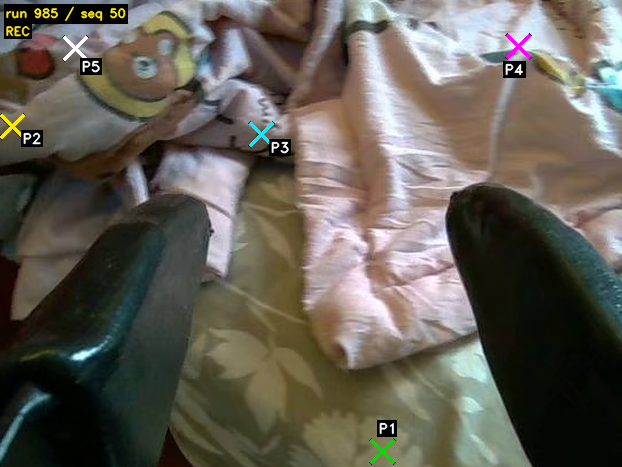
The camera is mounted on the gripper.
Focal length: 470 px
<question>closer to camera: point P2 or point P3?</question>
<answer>point P2</answer>
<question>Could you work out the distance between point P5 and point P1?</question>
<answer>31.4 centimeters</answer>
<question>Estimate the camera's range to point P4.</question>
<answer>50.9 centimeters</answer>
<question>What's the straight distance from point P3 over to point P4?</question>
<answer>34.6 centimeters</answer>
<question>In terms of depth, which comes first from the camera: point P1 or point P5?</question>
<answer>point P1</answer>
